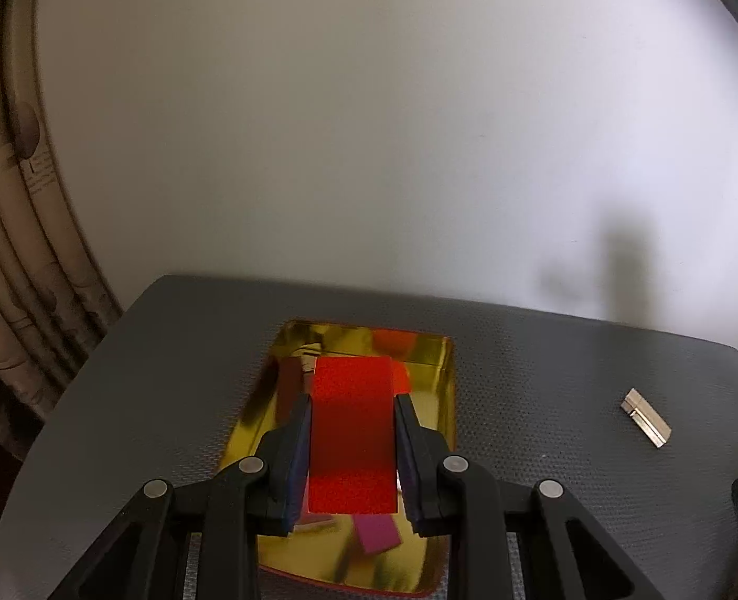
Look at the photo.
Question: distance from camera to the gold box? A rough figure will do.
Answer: 0.35 m

